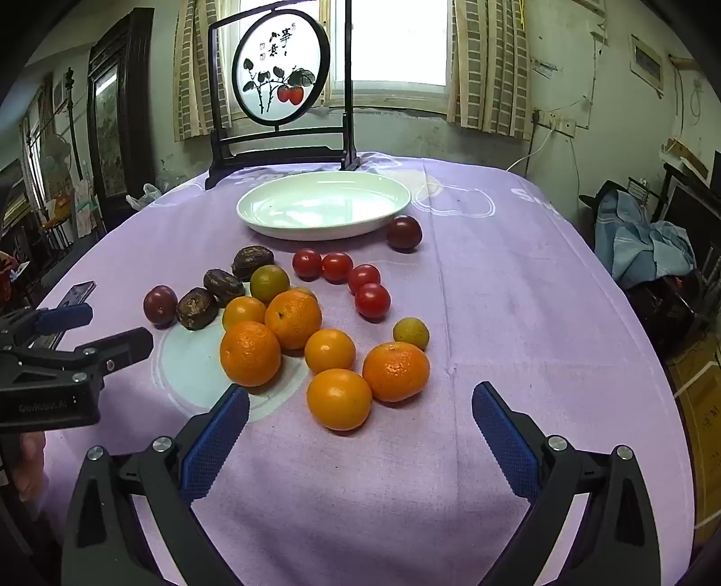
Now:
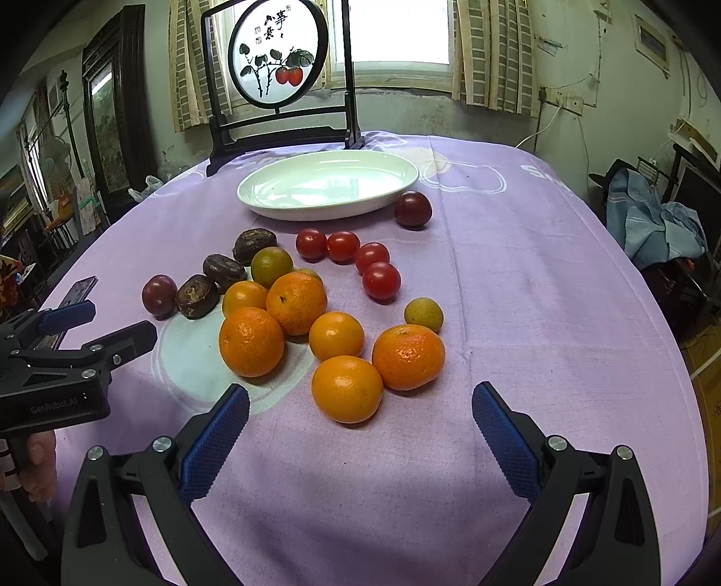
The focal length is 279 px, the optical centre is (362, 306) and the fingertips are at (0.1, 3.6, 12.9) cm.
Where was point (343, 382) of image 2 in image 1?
[336, 393]
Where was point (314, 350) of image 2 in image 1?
[309, 363]
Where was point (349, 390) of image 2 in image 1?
[342, 399]
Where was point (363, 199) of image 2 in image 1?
[357, 222]
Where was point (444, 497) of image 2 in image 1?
[429, 499]
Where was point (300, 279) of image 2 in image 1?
[298, 296]
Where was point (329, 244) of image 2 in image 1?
[324, 265]
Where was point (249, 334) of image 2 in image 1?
[250, 346]
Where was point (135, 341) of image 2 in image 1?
[131, 347]
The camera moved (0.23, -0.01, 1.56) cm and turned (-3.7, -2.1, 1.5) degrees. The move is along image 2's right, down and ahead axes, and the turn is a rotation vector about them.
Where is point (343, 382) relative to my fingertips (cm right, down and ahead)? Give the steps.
Match in image 1: (336, 393)
Lens distortion: small
With the camera's turn undone = (336, 393) rotated by (3.7, 2.1, -1.5) degrees = (349, 374)
Disparity in y = 374 - 382 = -8 px, too small to triangulate
Estimated depth ≈ 13.8 cm
Right of the camera ≈ -1.0 cm
Down from the camera ≈ 3.9 cm
Offset = (right, down, depth) - fingertips = (-1.0, 3.9, 13.8) - (0.1, 3.6, 12.9) = (-1.1, 0.3, 0.9) cm
Between the fingers? maybe
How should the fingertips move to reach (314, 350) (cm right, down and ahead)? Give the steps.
Match in image 1: (309, 363)
Lens distortion: small
With the camera's turn undone = (309, 363) rotated by (3.7, 2.1, -1.5) degrees = (321, 345)
Disparity in x = 321 - 314 = 7 px, too small to triangulate
Estimated depth ≈ 16.9 cm
Right of the camera = (x - centre x) * depth / focal length = (314 - 362) * 16.9 / 279 = -2.9 cm
Down from the camera = (y - centre y) * depth / focal length = (350 - 306) * 16.9 / 279 = 2.7 cm
Offset = (right, down, depth) - fingertips = (-2.9, 2.7, 16.9) - (0.1, 3.6, 12.9) = (-3.0, -0.9, 4.0) cm
Between the fingers? no
